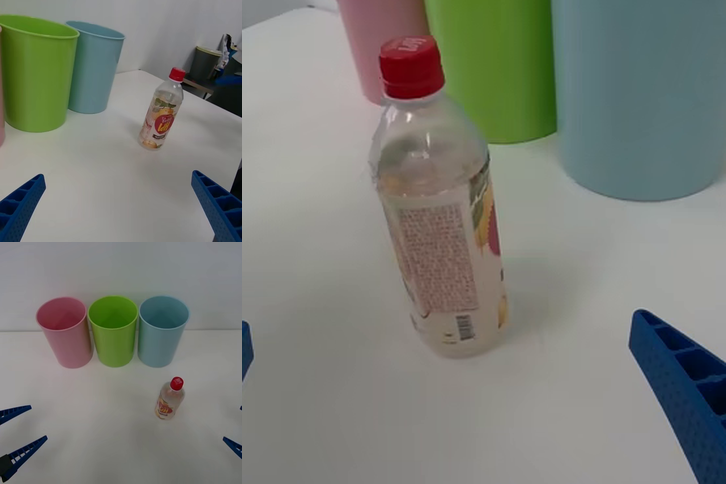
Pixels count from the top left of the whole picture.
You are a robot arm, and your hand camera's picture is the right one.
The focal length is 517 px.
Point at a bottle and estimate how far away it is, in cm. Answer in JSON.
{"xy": [440, 201], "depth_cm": 26.9}
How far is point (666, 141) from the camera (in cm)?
40.1
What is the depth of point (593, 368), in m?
0.32
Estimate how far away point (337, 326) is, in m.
0.38
